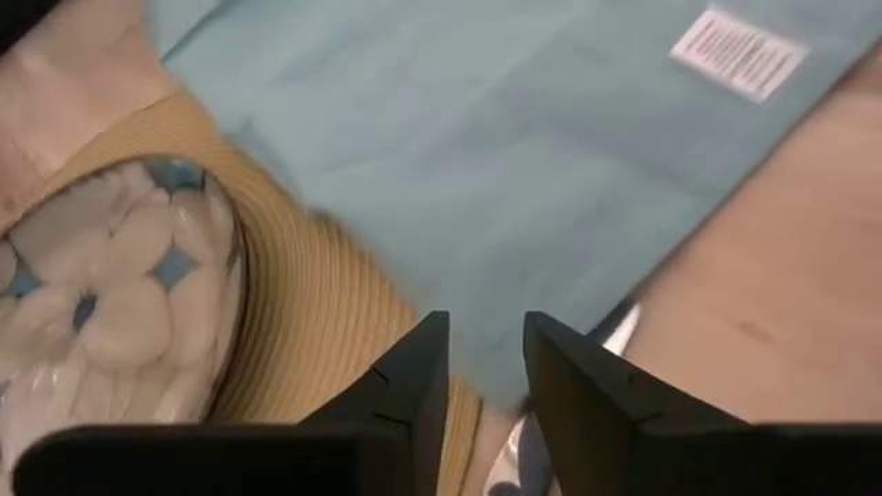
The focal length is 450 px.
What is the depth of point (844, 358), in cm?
13.1
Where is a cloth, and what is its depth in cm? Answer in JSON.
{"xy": [494, 130], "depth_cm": 21.0}
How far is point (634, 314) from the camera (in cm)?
15.2
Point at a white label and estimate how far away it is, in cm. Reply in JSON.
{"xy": [742, 55], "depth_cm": 18.6}
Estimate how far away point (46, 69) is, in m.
0.419
